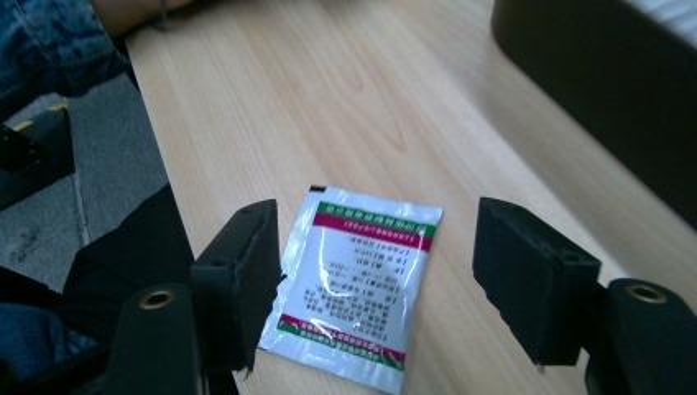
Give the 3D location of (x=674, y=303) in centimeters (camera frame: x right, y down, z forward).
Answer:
(5.7, 1.8, 6.2)

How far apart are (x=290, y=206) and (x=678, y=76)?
16.5 centimetres

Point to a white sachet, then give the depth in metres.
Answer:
(352, 278), 0.162 metres

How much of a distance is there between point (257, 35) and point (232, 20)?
0.095 feet

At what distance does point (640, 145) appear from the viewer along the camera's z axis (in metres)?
0.148

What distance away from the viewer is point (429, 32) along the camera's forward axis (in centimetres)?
21.8

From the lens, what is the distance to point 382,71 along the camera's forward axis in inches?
8.37

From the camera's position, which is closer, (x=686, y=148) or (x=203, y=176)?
(x=686, y=148)

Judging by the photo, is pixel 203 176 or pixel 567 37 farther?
pixel 203 176

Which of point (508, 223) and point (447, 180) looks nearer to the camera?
point (508, 223)

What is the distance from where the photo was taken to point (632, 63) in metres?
0.133

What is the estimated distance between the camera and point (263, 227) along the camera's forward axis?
85 millimetres

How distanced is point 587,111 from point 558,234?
119mm

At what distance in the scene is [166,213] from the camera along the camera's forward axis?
0.324 metres

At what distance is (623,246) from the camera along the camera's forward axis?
0.492 feet

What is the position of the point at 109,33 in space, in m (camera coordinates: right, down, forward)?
(-0.175, -0.120, 0.260)

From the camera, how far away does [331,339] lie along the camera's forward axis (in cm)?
15.5

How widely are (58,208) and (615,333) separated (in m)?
1.369
